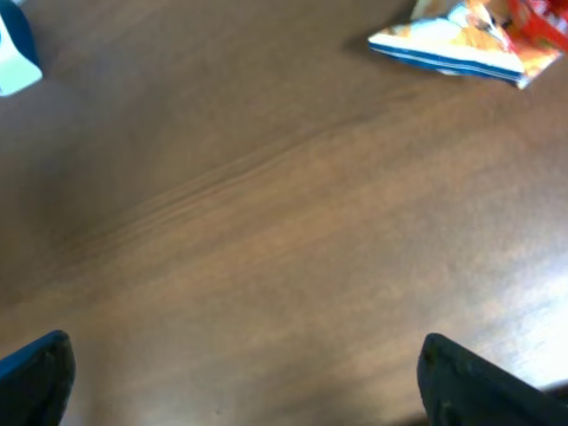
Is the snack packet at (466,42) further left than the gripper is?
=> no
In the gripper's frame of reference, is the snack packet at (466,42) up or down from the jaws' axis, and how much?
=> Move the gripper 6.8 centimetres up.
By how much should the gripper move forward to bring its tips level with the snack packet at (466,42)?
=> Around 30.6 centimetres forward.
